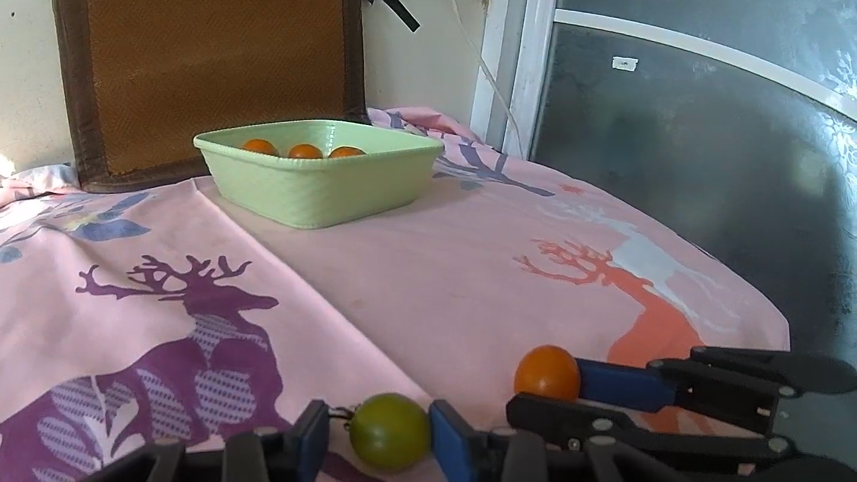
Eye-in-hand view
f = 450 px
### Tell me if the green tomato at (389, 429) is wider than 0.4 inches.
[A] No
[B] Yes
[B] Yes

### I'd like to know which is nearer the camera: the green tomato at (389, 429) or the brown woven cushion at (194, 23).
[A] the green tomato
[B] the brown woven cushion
[A] the green tomato

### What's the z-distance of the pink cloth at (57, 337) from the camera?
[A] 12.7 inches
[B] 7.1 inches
[B] 7.1 inches

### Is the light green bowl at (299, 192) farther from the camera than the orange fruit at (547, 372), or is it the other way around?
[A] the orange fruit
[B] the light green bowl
[B] the light green bowl

